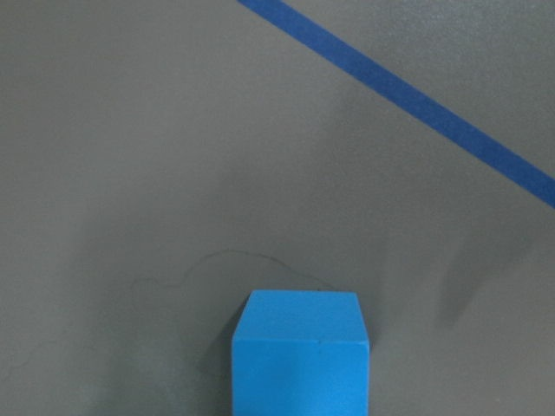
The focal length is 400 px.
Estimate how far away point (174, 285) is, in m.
0.193
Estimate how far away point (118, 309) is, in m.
0.197
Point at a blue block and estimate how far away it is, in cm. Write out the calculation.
Position in the image: (301, 351)
Edges: (232, 353), (368, 353)
Size in pixels = 368 - 232 = 136 px
Physical size: about 4.8 cm
Depth = focal length * physical size / size in pixels = 400 * 4.8 / 136 = 14.1 cm
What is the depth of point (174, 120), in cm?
18.1
